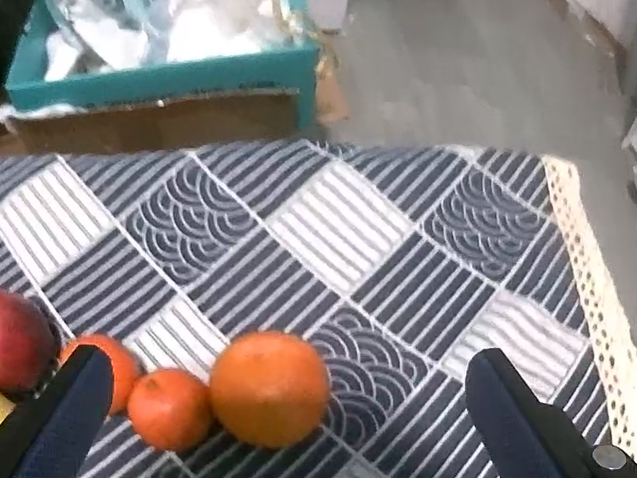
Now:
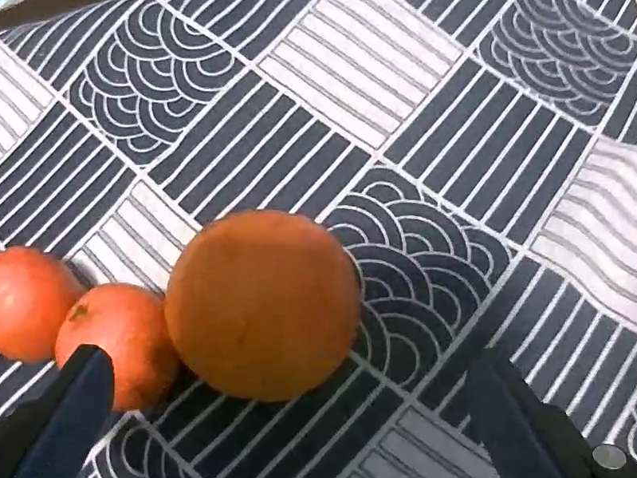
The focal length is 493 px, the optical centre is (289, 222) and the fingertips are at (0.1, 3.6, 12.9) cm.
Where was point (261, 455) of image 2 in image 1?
out of view
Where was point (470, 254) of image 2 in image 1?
[402, 366]
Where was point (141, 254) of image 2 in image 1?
[179, 350]
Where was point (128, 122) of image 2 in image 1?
[171, 253]
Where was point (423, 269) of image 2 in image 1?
[370, 374]
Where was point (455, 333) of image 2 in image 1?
[388, 416]
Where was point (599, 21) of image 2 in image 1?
[516, 203]
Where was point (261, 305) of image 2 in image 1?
[268, 384]
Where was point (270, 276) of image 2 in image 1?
[275, 366]
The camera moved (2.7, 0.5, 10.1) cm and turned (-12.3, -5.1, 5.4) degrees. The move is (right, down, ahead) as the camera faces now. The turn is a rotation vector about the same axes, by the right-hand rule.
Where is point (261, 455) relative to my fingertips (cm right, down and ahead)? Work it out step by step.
Same point in image 1: out of view, so can't triangulate
Depth by eye ≈ 16.2 cm
Right of the camera ≈ -1.0 cm
Down from the camera ≈ 8.3 cm
From the fingertips = (right, down, depth) - fingertips = (-1.0, 8.3, 16.2) - (0.1, 3.6, 12.9) = (-1.1, 4.7, 3.3) cm
Between the fingers? no
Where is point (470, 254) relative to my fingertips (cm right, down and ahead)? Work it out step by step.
Same point in image 1: (402, 366)
Lens distortion: small
Without the rotation = (402, 366) rotated by (12.3, 5.1, -5.4) degrees = (452, 246)
Parallax in x = 452 - 470 = -18 px
Pixels from centre = 452 - 289 = 163 px
Depth = (focal length * move right - pixels from centre * move ahead) / parallax = (493 * 2.7 - 163 * 10.1) / (-18) = (1331.1 - 1646.3) / (-18) = -315.2 / (-18) = 17.5 cm
Right of the camera ≈ 6.8 cm
Down from the camera ≈ 1.2 cm
From the fingertips = (right, down, depth) - fingertips = (6.8, 1.2, 17.5) - (0.1, 3.6, 12.9) = (6.7, -2.4, 4.6) cm
Between the fingers? no
